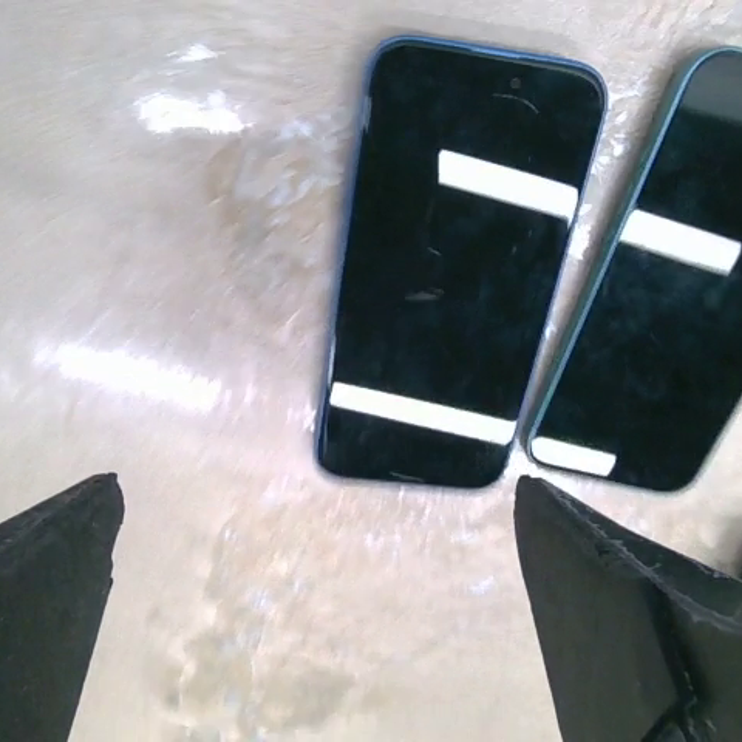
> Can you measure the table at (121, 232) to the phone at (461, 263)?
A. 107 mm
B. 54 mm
A
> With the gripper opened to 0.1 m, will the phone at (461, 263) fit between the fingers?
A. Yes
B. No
A
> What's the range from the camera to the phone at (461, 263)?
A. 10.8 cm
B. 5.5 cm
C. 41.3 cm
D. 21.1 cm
D
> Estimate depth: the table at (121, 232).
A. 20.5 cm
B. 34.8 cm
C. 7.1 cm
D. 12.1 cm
A
